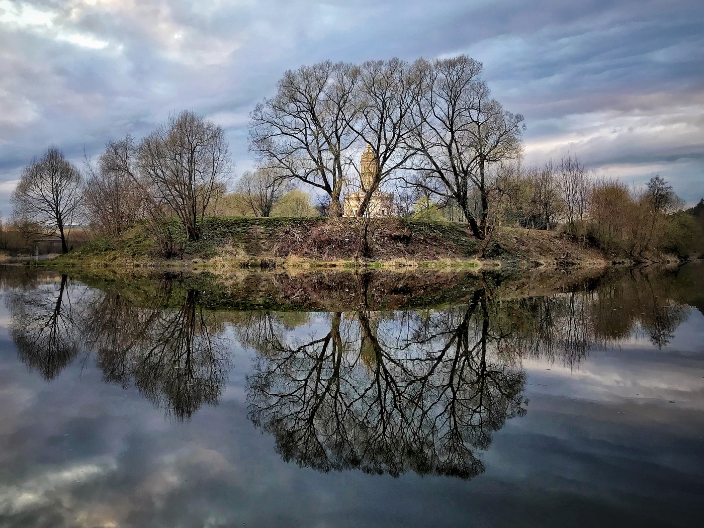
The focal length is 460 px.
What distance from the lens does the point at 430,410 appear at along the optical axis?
435 cm

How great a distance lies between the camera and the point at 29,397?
16.1 ft

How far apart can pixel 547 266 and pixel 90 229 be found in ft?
122

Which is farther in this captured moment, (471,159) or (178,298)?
(471,159)

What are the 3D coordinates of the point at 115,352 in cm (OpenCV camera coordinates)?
(-351, 131, 679)

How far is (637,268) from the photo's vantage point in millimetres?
31078

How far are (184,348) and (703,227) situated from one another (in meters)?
64.5

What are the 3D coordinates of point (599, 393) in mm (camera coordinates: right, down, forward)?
(2660, 1393, 4914)

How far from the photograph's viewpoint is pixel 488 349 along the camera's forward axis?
6688 mm

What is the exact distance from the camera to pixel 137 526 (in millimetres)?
2703

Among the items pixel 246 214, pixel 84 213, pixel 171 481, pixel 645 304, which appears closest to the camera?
pixel 171 481

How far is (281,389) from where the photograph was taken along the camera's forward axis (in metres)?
4.99

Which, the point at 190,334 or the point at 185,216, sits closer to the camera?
the point at 190,334

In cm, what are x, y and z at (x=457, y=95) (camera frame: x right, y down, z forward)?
(695, -1108, 2998)

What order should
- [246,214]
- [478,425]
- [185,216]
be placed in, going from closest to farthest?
[478,425]
[185,216]
[246,214]

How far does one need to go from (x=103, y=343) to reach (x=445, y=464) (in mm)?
6206

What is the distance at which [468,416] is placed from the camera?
4211 millimetres

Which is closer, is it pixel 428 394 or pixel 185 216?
pixel 428 394

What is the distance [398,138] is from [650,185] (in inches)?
1696

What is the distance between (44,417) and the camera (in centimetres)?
432

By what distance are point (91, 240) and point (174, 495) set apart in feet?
124

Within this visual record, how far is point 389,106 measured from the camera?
30641mm

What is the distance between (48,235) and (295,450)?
142ft
